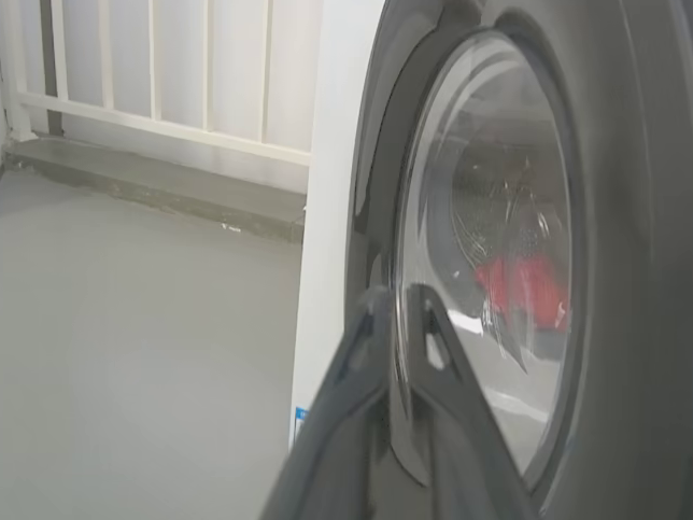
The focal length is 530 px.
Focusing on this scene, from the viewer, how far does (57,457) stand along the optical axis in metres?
0.812

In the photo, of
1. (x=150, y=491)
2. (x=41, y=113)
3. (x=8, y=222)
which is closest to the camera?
(x=150, y=491)

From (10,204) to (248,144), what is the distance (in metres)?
0.749

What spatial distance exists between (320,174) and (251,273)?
2.697 feet

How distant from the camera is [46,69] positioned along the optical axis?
5.949 feet

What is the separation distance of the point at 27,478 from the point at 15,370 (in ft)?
0.886

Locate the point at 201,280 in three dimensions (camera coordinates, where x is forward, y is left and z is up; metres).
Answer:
(1.337, 0.347, -0.051)

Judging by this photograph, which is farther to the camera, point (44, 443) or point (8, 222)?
point (8, 222)

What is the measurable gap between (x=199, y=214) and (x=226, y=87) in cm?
38.5

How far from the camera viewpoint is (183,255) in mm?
1453

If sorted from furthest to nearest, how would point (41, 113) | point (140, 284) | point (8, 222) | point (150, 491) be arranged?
point (41, 113) > point (8, 222) > point (140, 284) > point (150, 491)

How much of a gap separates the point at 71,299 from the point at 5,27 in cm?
107.7

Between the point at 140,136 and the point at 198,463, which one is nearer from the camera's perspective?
the point at 198,463

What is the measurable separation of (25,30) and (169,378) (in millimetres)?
1413

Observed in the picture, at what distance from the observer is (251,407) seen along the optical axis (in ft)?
3.037

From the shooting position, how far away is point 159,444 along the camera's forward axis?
84.4cm

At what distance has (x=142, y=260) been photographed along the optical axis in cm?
141.2

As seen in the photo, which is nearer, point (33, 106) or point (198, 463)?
point (198, 463)

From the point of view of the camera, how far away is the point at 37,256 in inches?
54.21

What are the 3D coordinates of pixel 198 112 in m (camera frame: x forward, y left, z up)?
(1.642, 0.442, 0.445)

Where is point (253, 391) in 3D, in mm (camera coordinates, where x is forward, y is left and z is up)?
(967, 162, -235)

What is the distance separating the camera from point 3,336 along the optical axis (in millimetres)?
1070

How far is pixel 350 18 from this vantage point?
20.57 inches
